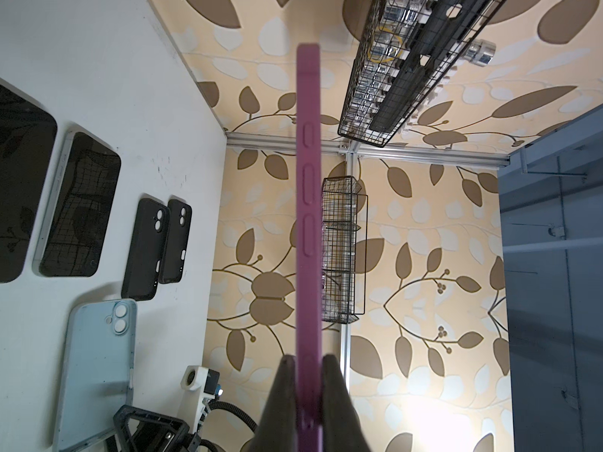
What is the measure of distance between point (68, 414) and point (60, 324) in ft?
0.31

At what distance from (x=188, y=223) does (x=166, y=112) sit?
0.21 meters

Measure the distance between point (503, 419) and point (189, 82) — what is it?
47.17 inches

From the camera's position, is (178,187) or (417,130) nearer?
(178,187)

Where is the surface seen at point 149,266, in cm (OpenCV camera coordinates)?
(-25.3, 6.4, 42.8)

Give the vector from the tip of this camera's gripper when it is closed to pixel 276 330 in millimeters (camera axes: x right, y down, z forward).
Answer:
(-79, 250, 688)

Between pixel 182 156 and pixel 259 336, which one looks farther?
pixel 259 336

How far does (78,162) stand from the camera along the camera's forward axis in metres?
0.28

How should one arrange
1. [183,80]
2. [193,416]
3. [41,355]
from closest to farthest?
1. [41,355]
2. [193,416]
3. [183,80]

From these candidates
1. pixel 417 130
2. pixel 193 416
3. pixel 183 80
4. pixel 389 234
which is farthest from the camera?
pixel 389 234

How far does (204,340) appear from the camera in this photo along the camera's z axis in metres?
0.77

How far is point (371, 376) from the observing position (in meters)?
0.76

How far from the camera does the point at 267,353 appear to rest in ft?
2.53

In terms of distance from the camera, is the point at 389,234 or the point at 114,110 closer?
the point at 114,110

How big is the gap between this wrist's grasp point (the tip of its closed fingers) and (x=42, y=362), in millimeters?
325

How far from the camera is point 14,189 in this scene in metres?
0.22

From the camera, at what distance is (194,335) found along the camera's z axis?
0.64 m

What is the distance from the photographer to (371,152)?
841mm

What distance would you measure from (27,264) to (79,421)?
18.6 cm

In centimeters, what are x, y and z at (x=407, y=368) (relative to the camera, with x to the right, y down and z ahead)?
(32.5, 40.9, 76.0)

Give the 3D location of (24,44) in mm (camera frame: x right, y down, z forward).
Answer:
(-246, -151, 233)

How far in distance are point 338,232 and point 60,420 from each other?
2.125ft

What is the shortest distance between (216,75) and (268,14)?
0.20 m

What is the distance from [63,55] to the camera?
0.27 m

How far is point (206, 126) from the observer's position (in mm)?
634

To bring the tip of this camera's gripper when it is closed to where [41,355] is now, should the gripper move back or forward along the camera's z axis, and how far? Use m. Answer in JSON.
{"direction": "forward", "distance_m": 0.170}

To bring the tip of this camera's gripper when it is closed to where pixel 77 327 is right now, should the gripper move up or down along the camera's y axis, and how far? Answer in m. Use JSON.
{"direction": "down", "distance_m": 0.058}
